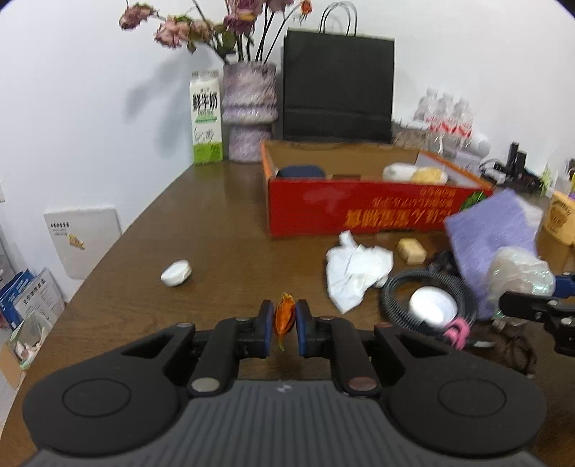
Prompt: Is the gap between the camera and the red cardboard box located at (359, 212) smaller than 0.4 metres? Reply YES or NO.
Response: YES

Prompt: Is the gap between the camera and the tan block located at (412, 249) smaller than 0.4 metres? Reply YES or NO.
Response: YES

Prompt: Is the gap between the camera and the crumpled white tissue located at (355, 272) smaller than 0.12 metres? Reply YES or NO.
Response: NO

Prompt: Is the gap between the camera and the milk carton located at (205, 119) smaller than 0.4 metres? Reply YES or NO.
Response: NO

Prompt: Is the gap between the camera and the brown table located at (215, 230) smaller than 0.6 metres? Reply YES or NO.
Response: YES

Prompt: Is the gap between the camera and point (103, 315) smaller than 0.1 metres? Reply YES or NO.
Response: NO

